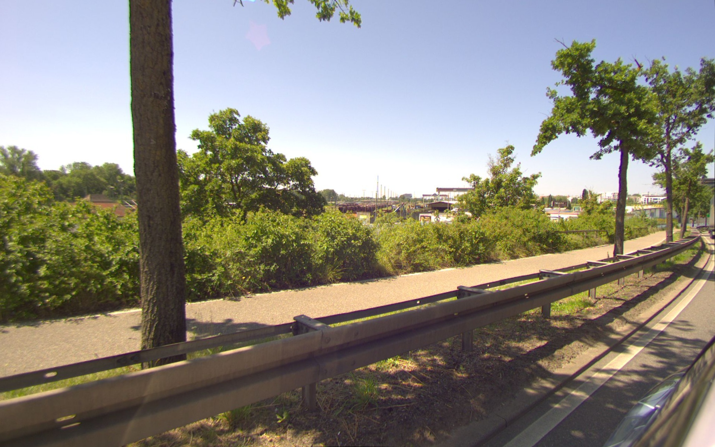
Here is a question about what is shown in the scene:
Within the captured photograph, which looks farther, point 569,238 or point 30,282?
point 569,238

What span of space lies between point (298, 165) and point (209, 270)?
8604 mm

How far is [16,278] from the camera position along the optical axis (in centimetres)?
427

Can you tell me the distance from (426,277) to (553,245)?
9.65m

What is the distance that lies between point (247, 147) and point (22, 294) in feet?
24.9

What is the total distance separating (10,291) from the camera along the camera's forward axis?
434cm

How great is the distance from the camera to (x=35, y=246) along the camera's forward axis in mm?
4714

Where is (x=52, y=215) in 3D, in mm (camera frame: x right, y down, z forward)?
(-63094, -828, 77609)

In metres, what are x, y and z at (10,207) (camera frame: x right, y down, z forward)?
(-4.46, -0.15, 4.82)

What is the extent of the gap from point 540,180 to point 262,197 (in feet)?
43.5

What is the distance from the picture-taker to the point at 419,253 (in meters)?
9.88

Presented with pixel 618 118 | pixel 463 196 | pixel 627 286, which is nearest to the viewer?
pixel 627 286

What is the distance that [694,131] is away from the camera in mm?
18291

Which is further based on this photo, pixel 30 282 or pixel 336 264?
pixel 336 264

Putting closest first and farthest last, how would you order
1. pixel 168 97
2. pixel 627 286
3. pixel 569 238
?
pixel 168 97 < pixel 627 286 < pixel 569 238

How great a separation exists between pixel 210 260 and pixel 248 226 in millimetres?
958

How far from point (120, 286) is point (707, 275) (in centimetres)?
1376

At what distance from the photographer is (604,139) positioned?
1027cm

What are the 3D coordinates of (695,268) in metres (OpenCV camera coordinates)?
(10.08, 1.39, 10.88)

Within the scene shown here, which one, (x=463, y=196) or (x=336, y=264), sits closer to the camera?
(x=336, y=264)

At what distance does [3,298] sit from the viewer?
166 inches

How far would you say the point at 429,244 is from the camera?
9.93m

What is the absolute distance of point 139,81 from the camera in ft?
7.51
